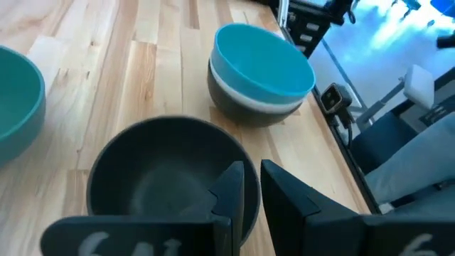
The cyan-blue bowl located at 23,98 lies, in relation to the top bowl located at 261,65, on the left side of it in the image.
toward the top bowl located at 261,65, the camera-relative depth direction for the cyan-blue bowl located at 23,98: farther
